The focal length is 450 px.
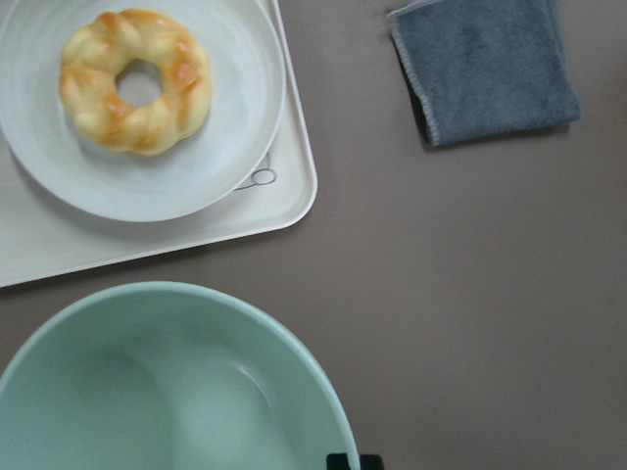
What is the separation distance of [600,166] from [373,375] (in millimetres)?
248

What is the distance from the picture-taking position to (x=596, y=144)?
36.7 cm

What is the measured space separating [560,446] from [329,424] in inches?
11.39

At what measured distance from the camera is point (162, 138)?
315mm

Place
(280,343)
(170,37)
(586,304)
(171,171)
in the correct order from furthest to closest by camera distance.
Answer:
(586,304), (171,171), (170,37), (280,343)

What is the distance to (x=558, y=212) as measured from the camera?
0.362 meters

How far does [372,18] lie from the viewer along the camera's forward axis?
14.03 inches

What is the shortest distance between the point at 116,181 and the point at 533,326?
0.337 meters

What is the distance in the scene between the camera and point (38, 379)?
160 mm

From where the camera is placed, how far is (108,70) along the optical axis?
31.2 cm

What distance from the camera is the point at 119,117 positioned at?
1.011ft

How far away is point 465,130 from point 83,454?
0.316m

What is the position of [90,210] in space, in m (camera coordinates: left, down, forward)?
(0.155, -0.016, 0.313)

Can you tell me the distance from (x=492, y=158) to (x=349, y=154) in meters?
0.114

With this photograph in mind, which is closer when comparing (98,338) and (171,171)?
(98,338)

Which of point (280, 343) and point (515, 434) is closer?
point (280, 343)

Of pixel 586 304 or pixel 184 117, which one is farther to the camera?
pixel 586 304

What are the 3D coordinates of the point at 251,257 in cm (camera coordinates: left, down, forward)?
(4.8, 1.8, 34.2)

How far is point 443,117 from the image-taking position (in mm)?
346

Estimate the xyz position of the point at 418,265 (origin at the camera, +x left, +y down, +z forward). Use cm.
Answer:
(-8.1, 2.5, 35.2)

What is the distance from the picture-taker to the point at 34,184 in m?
0.330

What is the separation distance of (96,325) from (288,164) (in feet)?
0.686

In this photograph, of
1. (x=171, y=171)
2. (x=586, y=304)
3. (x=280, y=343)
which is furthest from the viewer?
(x=586, y=304)
